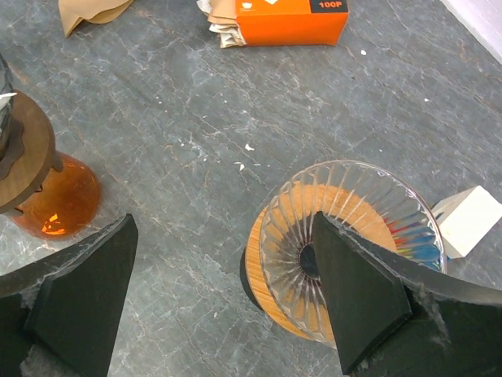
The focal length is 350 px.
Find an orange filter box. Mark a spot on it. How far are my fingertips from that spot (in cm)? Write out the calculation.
Where the fingertips would meet: pixel (224, 222), depth ≈ 15.0 cm
Orange filter box: pixel (288, 15), depth ≈ 39.9 cm
Forward = object depth - fingertip depth = 39.9 - 15.0 = 24.9 cm
Right of the fingertips ≈ 7.1 cm
Down from the fingertips ≈ -20.8 cm
Distance = √(forward² + right² + down²) = √(24.9² + 7.1² + (-20.8)²) = 33.2 cm
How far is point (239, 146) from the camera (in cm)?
40.5
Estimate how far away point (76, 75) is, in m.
0.423
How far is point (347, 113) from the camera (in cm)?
42.3
